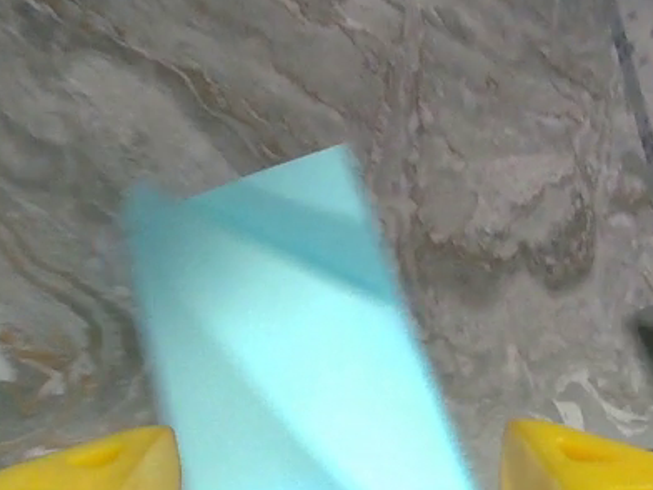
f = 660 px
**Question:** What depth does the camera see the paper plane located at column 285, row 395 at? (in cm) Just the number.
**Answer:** 21.1

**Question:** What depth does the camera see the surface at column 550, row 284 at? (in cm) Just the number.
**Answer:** 45.8

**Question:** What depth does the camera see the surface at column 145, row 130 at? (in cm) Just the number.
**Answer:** 28.0

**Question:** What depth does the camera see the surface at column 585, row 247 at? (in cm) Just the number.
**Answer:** 50.2

